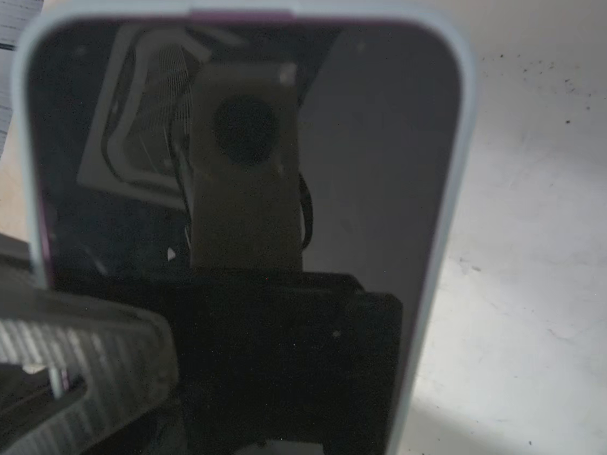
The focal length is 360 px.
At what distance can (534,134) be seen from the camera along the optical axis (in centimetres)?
23.8

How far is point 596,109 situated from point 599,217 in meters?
0.052

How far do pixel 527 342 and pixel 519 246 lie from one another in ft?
0.162

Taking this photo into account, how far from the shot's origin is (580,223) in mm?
228

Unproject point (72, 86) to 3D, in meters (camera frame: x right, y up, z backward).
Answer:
(-0.040, 0.023, -0.058)

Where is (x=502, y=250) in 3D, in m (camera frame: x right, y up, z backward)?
(0.109, -0.014, -0.239)

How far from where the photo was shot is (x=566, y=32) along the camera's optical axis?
233mm

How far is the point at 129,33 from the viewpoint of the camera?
59mm

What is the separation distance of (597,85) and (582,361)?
13.3cm

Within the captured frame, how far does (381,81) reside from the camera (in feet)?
0.228

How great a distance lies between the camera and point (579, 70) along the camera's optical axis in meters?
0.235

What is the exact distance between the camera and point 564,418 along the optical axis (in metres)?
0.221

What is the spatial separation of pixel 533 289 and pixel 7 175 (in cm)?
58.1

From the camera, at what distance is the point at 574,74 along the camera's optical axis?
0.772 ft

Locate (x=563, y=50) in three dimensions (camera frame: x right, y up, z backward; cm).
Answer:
(13.1, 8.6, -23.7)

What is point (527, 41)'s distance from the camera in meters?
0.241
